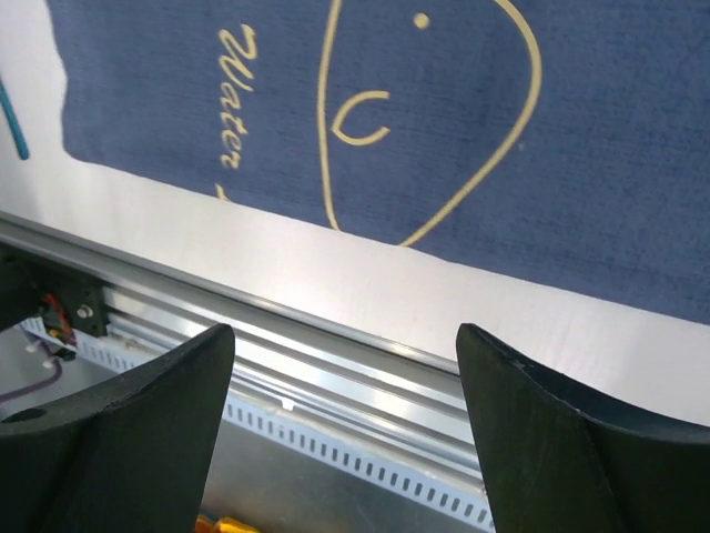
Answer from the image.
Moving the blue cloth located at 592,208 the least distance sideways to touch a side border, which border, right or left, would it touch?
right
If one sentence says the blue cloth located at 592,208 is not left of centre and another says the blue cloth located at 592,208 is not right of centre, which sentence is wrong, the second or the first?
the second
